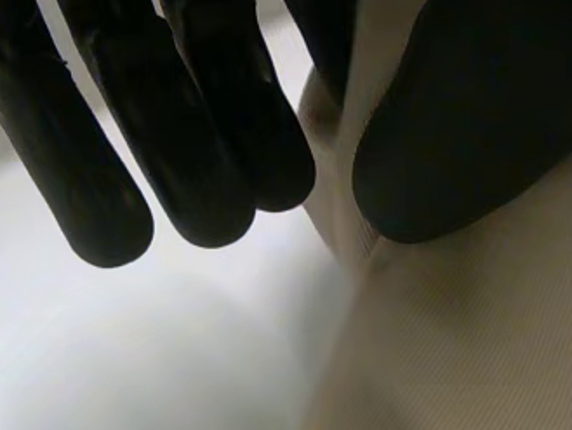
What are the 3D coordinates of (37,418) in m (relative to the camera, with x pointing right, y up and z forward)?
(-0.118, -0.096, 0.318)

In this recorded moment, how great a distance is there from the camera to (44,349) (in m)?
0.36

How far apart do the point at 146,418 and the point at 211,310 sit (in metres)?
0.07

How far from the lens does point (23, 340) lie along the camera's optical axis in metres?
0.36

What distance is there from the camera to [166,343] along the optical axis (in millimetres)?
344

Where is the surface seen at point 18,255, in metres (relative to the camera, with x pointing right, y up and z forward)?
(-0.170, -0.026, 0.433)

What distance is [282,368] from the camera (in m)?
0.32

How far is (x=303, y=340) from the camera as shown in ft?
1.10

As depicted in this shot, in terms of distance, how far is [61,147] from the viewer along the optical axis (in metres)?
0.12

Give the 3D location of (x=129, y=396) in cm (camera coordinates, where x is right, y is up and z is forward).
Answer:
(-7.4, -8.6, 32.1)

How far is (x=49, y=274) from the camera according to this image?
40.8cm

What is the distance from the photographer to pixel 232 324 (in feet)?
1.14

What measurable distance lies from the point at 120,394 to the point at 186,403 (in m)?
0.03

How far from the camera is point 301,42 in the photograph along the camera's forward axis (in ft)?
1.96
